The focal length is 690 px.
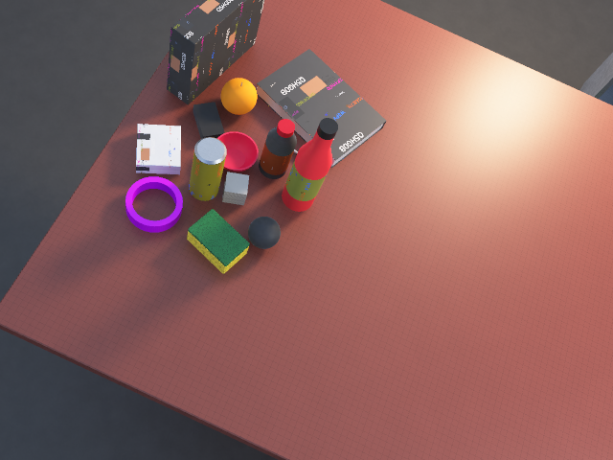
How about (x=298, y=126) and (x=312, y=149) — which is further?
(x=298, y=126)

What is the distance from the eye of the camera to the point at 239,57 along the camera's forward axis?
138.0 cm

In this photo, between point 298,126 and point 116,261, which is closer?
point 116,261

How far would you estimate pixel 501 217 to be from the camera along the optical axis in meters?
1.351

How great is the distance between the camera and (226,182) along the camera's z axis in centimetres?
120.4

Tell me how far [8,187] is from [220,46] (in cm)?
94.2

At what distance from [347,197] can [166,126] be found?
0.358m

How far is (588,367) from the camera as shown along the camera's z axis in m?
1.248

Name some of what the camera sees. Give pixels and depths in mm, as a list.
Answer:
- ball (263, 232): 1162 mm
- bottle (310, 168): 1130 mm
- sponge (217, 241): 1151 mm

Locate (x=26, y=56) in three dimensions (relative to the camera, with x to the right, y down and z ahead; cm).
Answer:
(-86.2, -53.5, 207.9)

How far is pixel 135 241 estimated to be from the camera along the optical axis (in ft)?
3.805

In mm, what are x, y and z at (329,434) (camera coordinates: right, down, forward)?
(35, 324, 1091)

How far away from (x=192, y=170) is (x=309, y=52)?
40.4 cm

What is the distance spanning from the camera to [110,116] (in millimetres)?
2052

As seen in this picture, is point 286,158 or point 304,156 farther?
point 286,158

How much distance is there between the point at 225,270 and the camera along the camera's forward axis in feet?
3.803

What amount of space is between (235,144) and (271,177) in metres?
0.094

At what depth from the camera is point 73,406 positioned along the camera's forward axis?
1.668 metres
